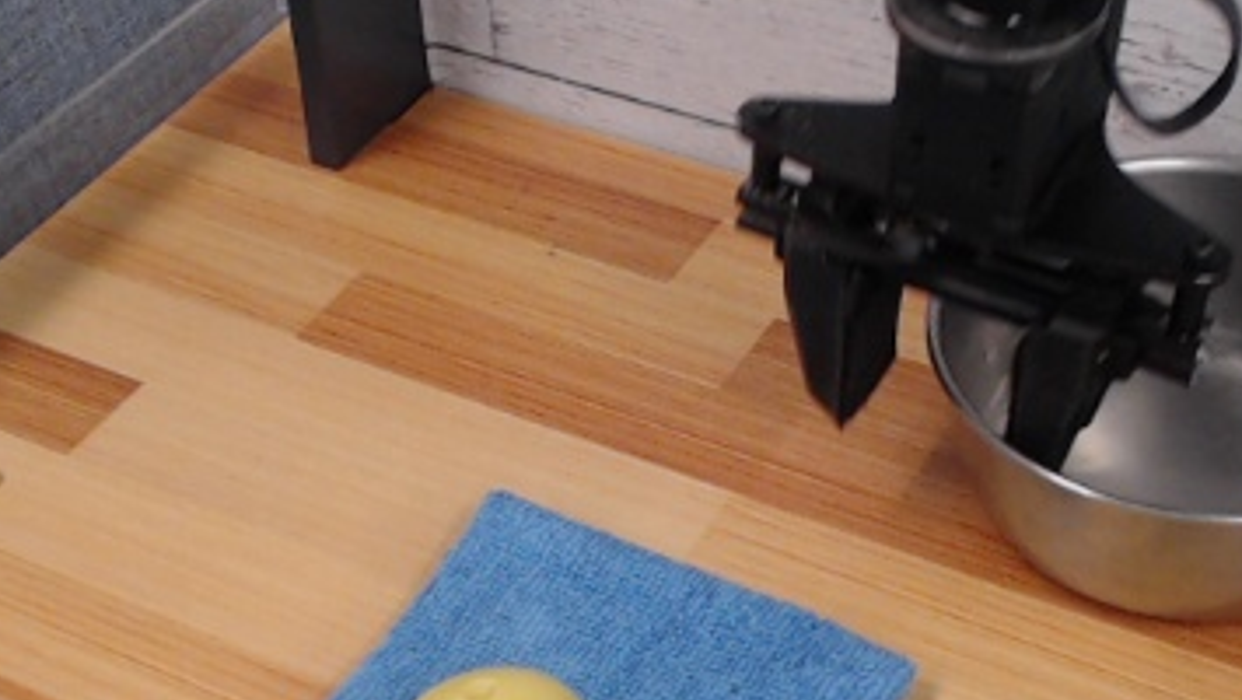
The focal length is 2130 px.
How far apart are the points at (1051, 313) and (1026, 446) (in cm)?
3.3
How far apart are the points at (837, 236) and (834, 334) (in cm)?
2.3
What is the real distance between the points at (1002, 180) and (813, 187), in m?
0.05
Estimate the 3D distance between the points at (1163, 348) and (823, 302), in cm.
7.1
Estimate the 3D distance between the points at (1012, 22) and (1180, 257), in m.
0.06
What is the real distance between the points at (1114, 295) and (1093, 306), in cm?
0.5
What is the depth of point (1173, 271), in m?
0.40
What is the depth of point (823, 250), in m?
0.43
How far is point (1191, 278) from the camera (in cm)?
39.7
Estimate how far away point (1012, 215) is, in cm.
40.1
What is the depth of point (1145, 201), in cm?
41.1
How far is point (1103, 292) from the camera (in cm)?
41.0
